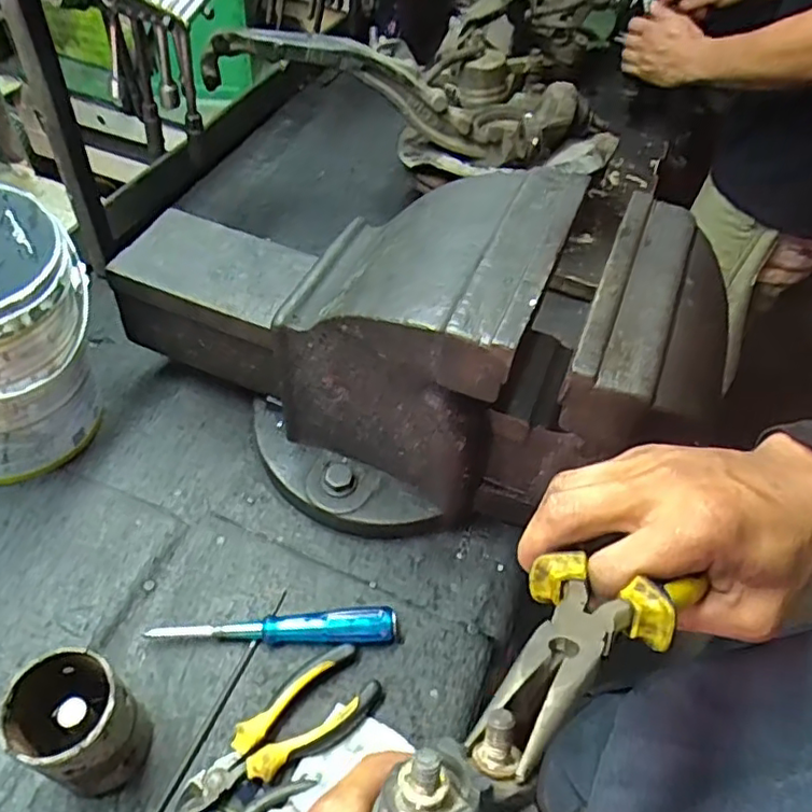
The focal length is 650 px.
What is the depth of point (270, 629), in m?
0.509
